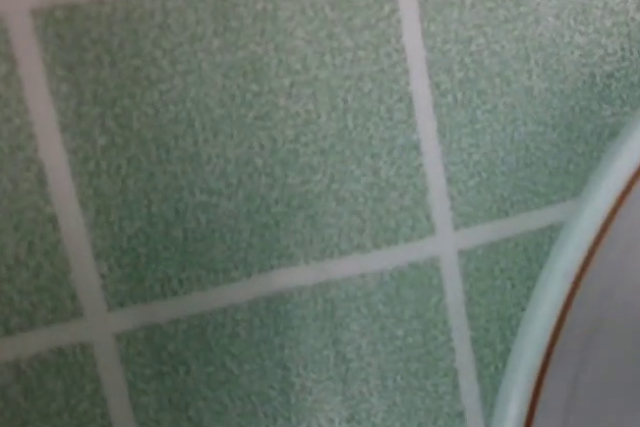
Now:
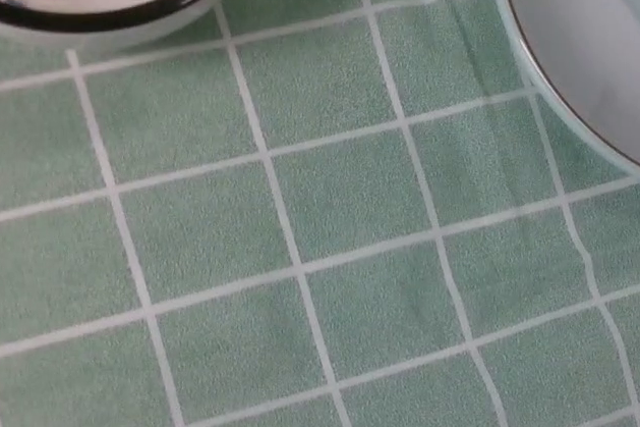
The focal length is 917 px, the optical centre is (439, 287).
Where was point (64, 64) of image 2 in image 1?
out of view
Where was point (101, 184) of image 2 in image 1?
out of view
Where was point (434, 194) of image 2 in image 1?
out of view
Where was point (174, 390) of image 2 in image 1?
out of view
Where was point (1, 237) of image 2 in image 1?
out of view
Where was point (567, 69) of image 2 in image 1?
out of view
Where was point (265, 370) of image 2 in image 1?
out of view
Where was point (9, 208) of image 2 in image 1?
out of view
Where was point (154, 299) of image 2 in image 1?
out of view
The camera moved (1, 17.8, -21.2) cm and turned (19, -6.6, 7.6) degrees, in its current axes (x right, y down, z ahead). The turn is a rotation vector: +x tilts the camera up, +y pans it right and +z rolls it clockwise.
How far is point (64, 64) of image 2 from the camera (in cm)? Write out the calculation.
In image 1: out of view, so can't triangulate
Depth: about 28.9 cm
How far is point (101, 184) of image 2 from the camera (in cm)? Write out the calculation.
In image 1: out of view, so can't triangulate
Depth: about 28.6 cm
